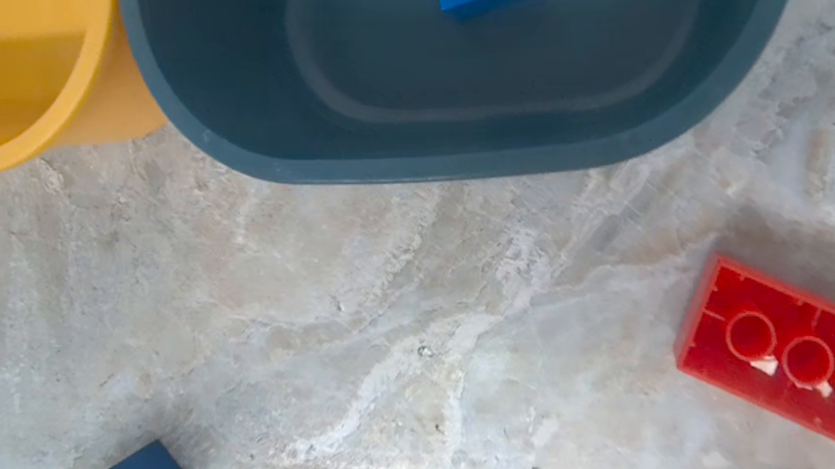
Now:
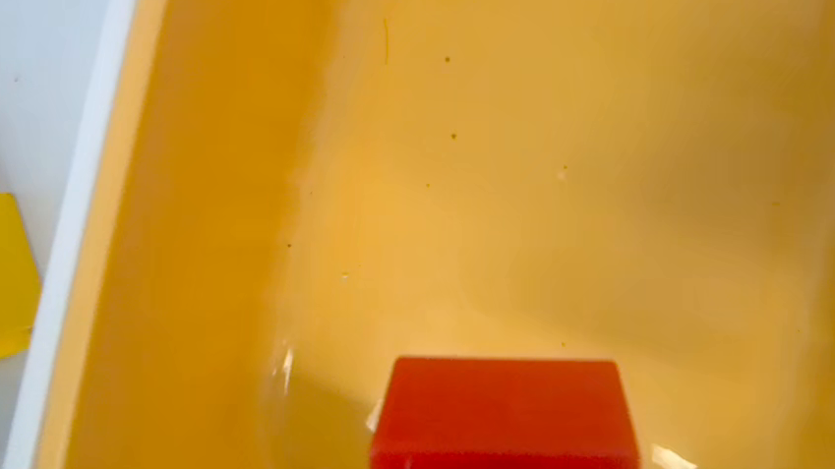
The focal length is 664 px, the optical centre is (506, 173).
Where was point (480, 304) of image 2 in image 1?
out of view
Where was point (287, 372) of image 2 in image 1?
out of view
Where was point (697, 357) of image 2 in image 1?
out of view
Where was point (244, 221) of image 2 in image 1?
out of view
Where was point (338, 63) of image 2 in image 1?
out of view
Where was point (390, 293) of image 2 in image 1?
out of view
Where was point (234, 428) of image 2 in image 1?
out of view
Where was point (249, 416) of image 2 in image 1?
out of view
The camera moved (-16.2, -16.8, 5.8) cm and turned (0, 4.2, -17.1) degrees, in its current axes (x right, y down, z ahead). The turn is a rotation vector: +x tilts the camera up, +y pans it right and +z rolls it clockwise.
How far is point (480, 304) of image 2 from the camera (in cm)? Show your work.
In image 1: out of view, so can't triangulate
Estimated depth ≈ 17.8 cm
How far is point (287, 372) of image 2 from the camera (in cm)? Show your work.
In image 1: out of view, so can't triangulate
Estimated depth ≈ 18.3 cm
